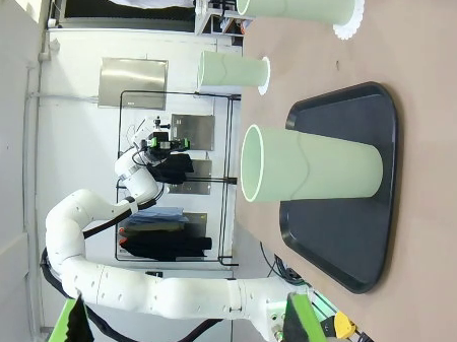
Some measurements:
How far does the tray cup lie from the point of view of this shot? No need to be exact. 376 mm
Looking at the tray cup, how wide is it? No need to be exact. 73 mm
